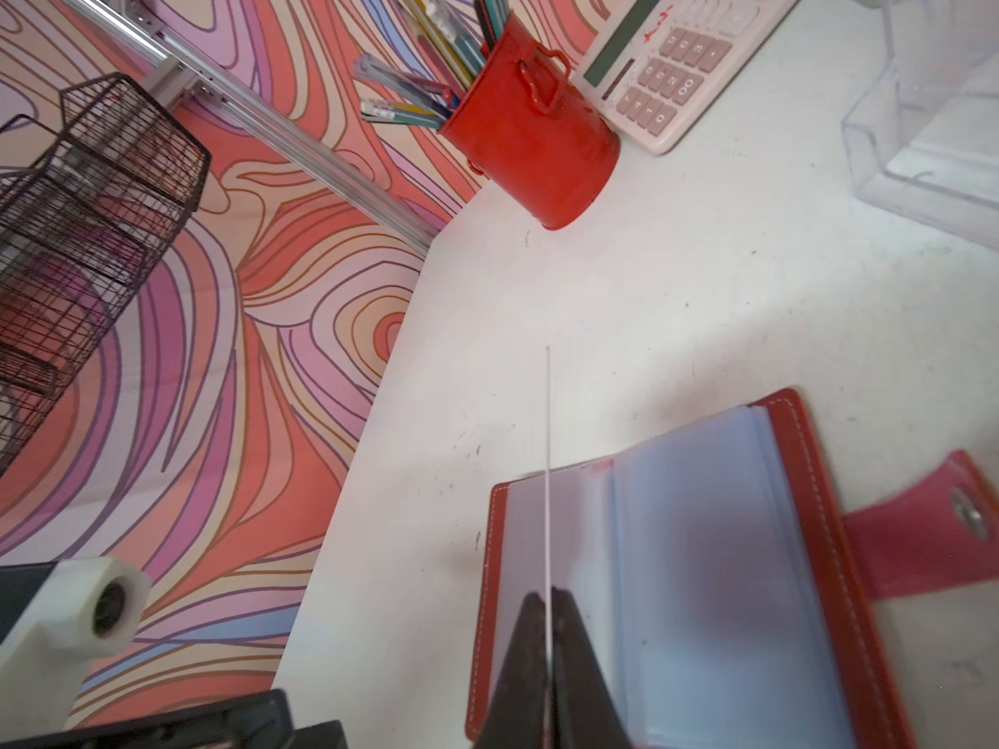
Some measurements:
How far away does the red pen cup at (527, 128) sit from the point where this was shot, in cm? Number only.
29.6
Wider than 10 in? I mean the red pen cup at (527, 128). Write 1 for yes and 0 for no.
0
